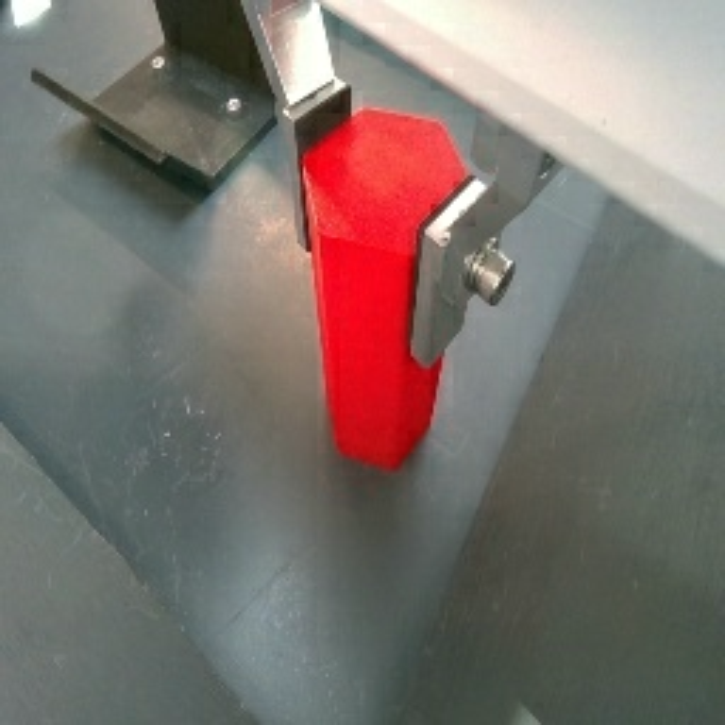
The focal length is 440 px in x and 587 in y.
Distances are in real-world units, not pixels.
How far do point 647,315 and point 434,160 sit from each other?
10.9cm

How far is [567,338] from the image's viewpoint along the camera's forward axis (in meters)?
0.203

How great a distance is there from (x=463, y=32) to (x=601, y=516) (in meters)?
0.117

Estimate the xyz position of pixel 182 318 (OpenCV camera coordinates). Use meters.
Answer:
(-0.091, -0.017, 0.235)

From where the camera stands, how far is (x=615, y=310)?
7.50 inches

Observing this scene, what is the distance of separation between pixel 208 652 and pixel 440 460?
111 millimetres

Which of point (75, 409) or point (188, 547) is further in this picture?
point (75, 409)

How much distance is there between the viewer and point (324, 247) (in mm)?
119

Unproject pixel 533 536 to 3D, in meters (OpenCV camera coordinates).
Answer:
(0.062, 0.045, 0.151)

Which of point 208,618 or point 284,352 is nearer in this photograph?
point 208,618

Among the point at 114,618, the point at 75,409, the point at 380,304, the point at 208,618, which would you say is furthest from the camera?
the point at 75,409

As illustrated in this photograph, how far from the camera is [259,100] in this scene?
30.6cm

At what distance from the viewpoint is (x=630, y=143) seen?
6.2 cm

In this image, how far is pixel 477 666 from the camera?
136 mm

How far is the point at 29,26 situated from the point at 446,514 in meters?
0.447

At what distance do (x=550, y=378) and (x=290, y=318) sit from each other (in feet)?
0.422

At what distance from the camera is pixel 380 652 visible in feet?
0.546

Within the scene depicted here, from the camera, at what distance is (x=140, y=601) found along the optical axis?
0.161m

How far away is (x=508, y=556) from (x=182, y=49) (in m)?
0.347

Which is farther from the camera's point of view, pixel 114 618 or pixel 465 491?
pixel 465 491

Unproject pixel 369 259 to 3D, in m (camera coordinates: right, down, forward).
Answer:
(0.004, -0.021, 0.117)

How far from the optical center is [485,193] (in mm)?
105

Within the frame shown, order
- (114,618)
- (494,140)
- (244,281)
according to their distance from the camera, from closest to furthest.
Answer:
(494,140), (114,618), (244,281)
